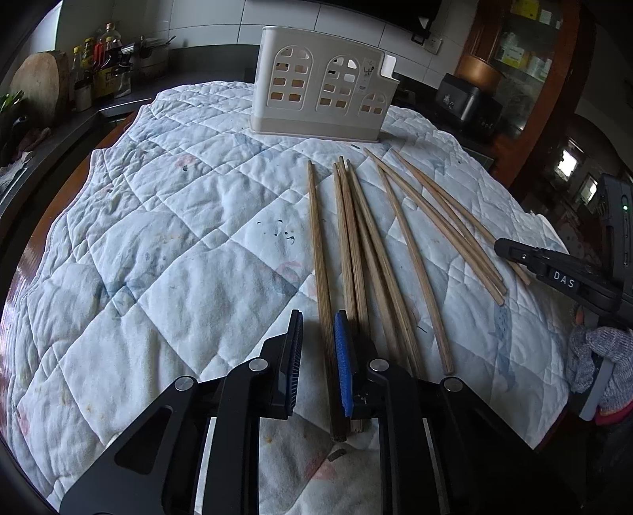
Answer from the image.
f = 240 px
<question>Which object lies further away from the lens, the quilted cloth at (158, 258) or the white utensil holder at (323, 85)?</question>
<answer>the white utensil holder</answer>
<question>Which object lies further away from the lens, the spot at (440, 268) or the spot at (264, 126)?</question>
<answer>the spot at (264, 126)</answer>
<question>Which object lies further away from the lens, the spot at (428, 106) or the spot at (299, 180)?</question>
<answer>the spot at (428, 106)</answer>
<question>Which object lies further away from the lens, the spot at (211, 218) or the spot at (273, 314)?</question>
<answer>the spot at (211, 218)</answer>
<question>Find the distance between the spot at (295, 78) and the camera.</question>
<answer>Around 228mm.</answer>
